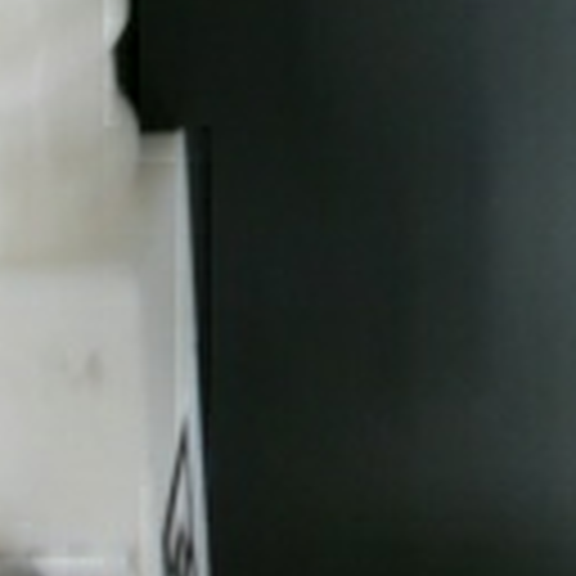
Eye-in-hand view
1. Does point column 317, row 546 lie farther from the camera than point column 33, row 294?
Yes.
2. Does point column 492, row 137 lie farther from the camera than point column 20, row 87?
Yes.
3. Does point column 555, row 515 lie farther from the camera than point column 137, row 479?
Yes.
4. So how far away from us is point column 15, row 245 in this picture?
Approximately 7.8 cm.
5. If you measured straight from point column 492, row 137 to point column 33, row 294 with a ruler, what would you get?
They're about 6.0 cm apart.
